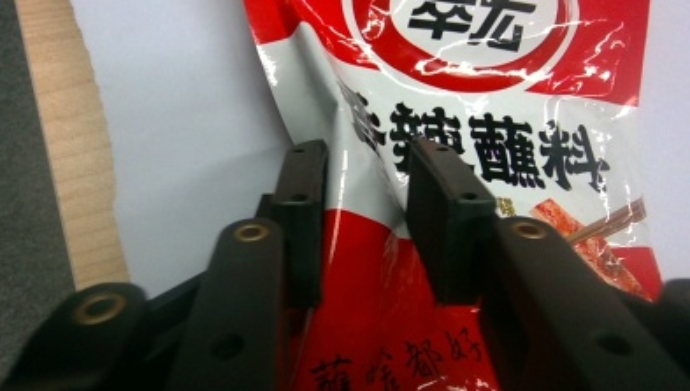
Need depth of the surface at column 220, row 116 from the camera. Roughly 111 mm.
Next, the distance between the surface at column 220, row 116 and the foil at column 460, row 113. Roughly 78 mm.
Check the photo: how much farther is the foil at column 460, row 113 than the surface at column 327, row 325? Roughly 48 mm.
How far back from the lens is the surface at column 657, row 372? Roughly 44 mm.
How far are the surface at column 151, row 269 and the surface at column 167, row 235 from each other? Roughly 9 mm.
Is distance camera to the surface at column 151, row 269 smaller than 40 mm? No.
